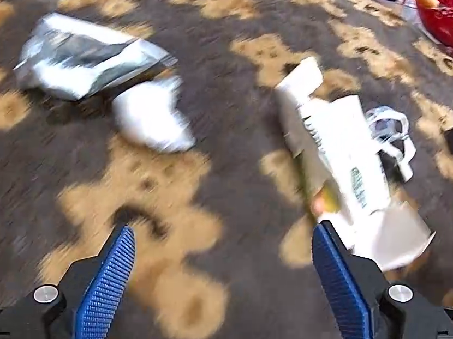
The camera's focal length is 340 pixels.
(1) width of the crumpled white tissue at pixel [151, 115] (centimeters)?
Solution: About 4.2 centimeters
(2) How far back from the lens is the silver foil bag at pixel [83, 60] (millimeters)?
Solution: About 211 millimeters
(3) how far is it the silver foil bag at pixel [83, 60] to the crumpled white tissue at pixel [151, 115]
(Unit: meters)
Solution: About 0.065 meters
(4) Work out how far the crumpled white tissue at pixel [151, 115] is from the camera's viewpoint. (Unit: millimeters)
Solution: About 206 millimeters
